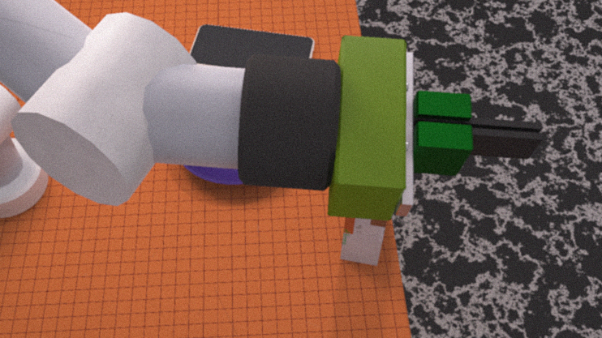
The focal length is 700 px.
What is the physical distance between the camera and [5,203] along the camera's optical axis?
741 mm

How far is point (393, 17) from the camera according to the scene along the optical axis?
225.9 cm

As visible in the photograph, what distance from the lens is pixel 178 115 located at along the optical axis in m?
0.342

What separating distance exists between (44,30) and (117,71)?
50 mm

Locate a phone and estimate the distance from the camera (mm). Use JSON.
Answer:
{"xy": [244, 44], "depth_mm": 912}

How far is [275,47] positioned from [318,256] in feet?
1.003

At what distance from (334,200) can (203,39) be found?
0.613 metres

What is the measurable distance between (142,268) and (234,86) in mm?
433

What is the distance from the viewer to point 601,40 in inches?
86.91

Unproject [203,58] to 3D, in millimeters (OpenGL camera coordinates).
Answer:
(-126, 142, -897)

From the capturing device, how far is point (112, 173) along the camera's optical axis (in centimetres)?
33.6

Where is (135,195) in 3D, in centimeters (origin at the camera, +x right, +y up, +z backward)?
(-18.6, -3.0, -78.5)

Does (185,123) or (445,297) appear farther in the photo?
(445,297)

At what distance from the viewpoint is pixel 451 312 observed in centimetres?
167.6

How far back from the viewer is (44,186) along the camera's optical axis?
77.9cm

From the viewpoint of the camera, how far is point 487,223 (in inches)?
71.65
